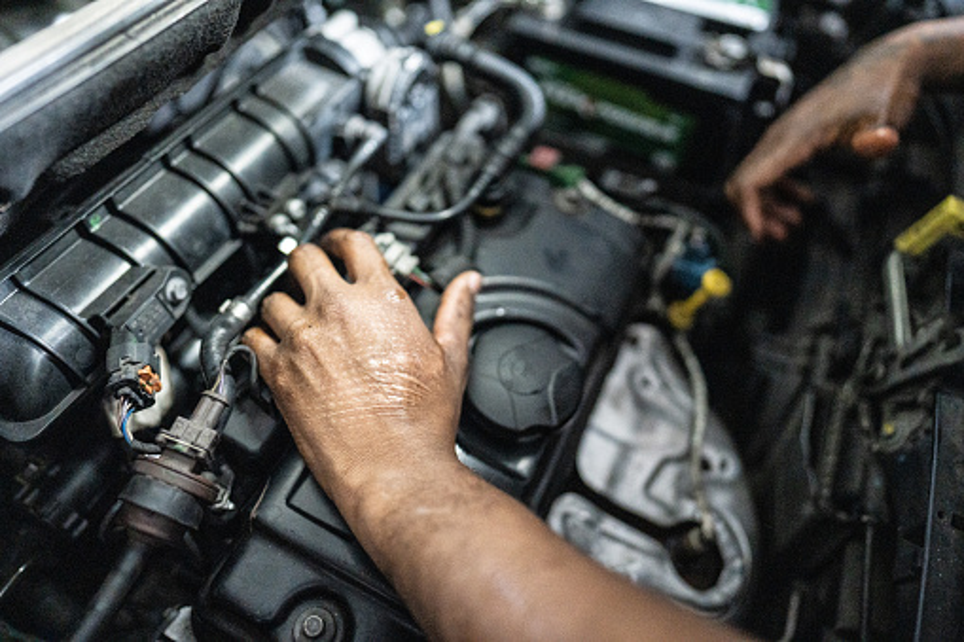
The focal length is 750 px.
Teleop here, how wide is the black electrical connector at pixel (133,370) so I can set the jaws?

Around 31 mm.

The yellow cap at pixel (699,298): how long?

Around 68 mm.

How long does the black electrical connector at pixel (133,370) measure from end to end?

Around 49 mm.

